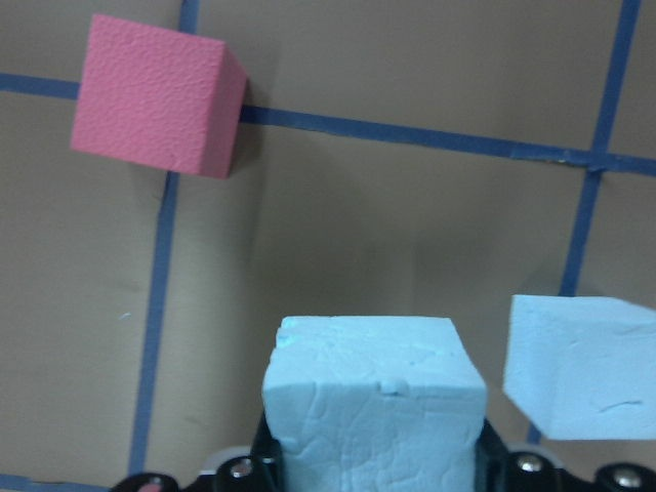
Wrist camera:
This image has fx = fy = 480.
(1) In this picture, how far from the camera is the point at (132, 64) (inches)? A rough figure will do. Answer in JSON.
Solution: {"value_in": 8}
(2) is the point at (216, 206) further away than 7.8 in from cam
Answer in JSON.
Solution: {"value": true}
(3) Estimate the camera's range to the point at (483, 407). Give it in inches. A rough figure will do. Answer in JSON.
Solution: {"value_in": 5}
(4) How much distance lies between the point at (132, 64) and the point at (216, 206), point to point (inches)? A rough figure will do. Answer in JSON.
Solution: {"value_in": 4}
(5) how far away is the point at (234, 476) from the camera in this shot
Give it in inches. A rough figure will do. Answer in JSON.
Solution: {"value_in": 4}
